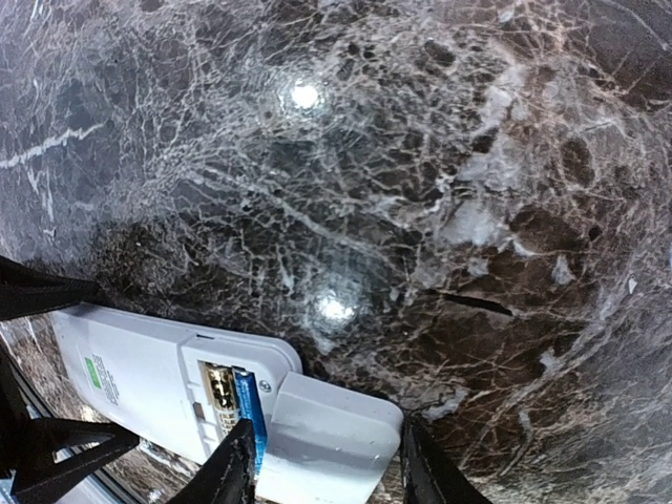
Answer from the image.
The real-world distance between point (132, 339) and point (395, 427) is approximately nine centimetres.
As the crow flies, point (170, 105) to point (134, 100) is two centimetres.
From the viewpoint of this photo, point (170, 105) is ten centimetres away.
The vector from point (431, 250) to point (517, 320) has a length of three centimetres.
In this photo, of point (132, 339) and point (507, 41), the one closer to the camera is point (507, 41).
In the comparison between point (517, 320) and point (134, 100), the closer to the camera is point (517, 320).
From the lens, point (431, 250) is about eight centimetres away.
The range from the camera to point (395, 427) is nine centimetres.
